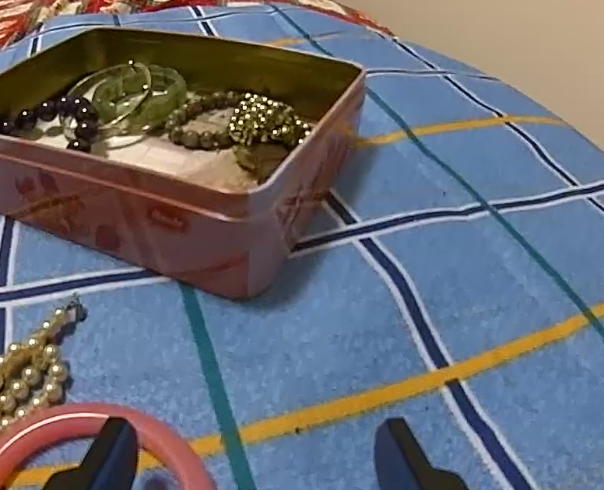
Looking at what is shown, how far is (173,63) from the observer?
0.975ft

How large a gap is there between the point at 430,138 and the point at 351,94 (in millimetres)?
79

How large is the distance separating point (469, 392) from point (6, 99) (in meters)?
0.292

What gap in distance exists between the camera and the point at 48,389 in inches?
5.36

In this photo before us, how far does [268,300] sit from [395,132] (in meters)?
0.159

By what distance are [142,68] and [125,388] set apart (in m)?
0.209

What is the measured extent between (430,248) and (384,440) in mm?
117

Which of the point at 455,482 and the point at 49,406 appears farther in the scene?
the point at 49,406

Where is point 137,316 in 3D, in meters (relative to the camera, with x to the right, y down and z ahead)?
(-0.061, 0.026, 0.168)

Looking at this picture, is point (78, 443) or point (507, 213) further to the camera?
point (507, 213)

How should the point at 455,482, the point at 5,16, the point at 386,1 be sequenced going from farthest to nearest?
the point at 386,1, the point at 5,16, the point at 455,482

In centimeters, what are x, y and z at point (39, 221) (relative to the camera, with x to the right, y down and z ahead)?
(-12.0, -1.4, 19.7)

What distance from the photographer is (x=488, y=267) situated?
202 millimetres

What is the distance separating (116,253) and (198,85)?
161mm

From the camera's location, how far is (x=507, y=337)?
0.173m

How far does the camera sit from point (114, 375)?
0.484 ft

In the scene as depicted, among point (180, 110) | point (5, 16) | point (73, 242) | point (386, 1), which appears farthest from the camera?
point (386, 1)

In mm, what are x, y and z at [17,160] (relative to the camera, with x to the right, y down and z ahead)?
(-120, -40, 177)

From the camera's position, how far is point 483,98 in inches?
13.22

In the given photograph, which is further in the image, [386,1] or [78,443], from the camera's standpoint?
[386,1]

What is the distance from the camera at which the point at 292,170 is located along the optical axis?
0.564 feet

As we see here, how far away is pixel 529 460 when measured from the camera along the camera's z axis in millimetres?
131

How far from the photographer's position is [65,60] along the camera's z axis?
0.283m
